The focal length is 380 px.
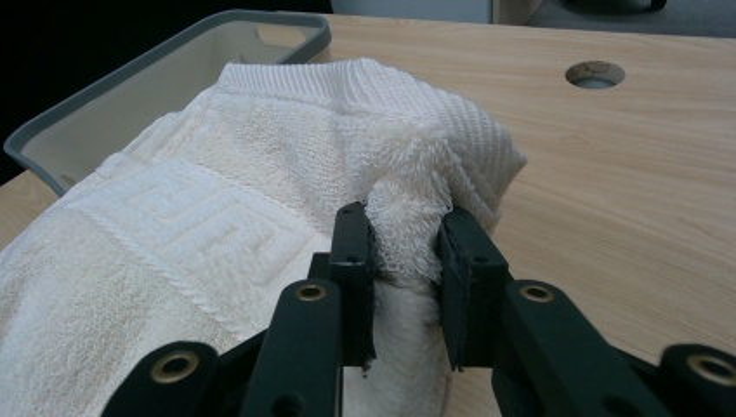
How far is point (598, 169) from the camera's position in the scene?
27.6 cm

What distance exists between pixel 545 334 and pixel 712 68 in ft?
1.320

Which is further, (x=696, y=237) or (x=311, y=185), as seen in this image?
(x=696, y=237)

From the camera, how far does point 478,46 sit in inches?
17.15

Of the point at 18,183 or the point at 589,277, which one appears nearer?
the point at 589,277

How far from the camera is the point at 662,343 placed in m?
0.191

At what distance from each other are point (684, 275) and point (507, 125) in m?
0.171

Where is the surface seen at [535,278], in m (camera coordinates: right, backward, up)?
(0.102, -0.229, -0.043)

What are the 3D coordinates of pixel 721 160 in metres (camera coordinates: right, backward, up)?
(0.243, -0.258, 0.033)

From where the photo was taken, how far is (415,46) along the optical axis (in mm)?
468

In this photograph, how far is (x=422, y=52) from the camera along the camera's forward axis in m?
0.453

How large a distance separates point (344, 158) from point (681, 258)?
0.222 metres

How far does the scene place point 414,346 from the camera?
0.284 feet

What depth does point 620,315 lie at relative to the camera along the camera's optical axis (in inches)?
8.05

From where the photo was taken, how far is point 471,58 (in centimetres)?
42.0

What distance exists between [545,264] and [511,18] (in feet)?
4.902

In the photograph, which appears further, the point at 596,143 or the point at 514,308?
the point at 596,143
